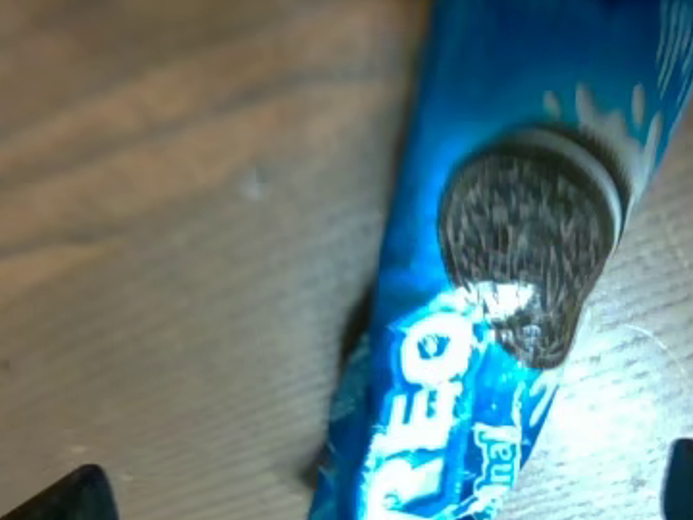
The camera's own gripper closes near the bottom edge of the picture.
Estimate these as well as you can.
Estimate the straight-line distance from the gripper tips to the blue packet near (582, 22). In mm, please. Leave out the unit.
87

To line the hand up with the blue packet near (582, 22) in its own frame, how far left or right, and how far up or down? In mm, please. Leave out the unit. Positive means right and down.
35, -67

